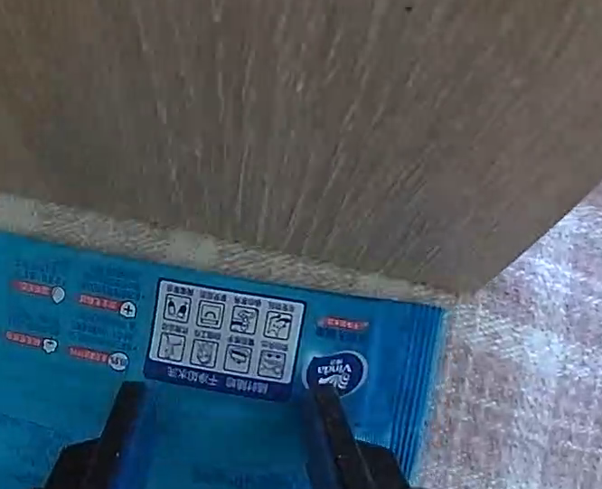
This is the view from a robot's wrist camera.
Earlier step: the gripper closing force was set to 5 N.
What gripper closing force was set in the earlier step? The gripper closing force was set to 5 N.
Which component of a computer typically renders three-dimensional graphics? The graphics processing unit (GPU).
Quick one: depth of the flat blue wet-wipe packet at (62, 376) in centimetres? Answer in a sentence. The flat blue wet-wipe packet at (62, 376) sits about 11.9 cm away.
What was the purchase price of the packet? The photo cannot tell.
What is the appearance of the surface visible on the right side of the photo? It is a pale, fabric-like surface with a faint pinkish checked pattern.
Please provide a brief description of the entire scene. A blue packet with printed icons and labels lies upside down relative to the camera, with two dark gripper fingers extending over it from the bottom of the view. Behind it is a large brownish surface with a streaked, wood-like appearance. A pale, patterned surface is visible around them.
